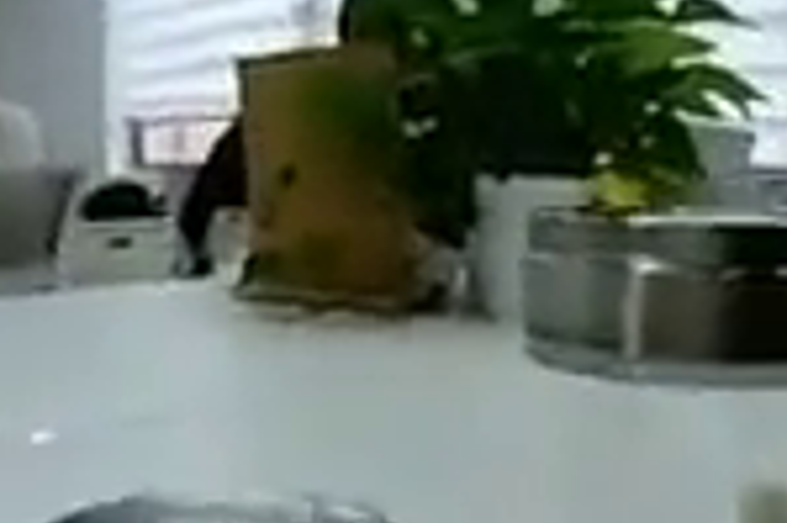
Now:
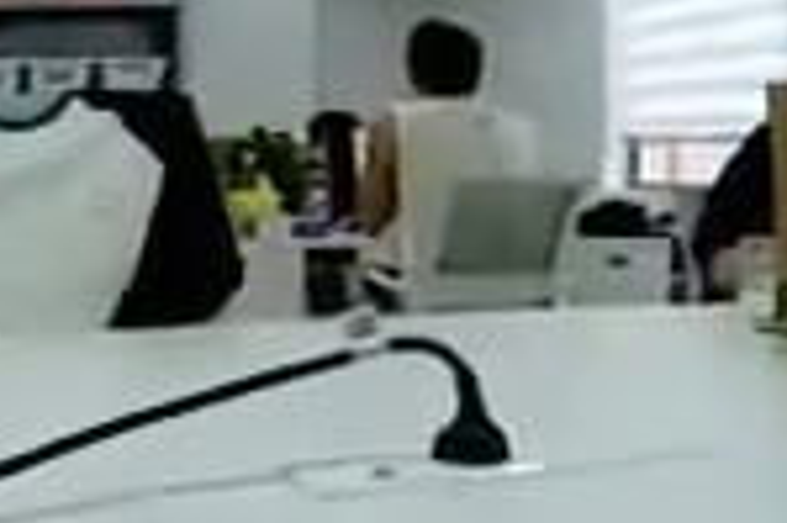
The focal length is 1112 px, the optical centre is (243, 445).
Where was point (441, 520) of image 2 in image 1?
out of view
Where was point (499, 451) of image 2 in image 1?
out of view
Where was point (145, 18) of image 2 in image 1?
out of view
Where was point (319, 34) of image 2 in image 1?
out of view
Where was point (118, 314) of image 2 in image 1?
out of view
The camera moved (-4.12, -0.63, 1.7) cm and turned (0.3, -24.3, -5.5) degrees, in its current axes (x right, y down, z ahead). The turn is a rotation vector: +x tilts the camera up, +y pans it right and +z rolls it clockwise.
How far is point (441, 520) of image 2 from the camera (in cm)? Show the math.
Same point in image 1: out of view, so can't triangulate
Depth by eye ≈ 43.2 cm
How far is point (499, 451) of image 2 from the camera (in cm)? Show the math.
Same point in image 1: out of view, so can't triangulate
Depth by eye ≈ 50.8 cm
